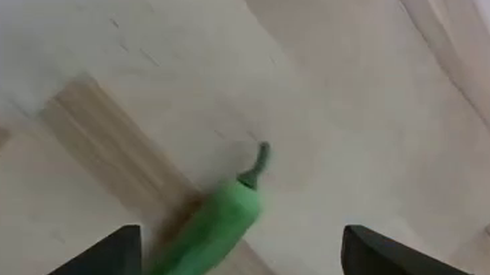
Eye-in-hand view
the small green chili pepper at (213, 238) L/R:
left
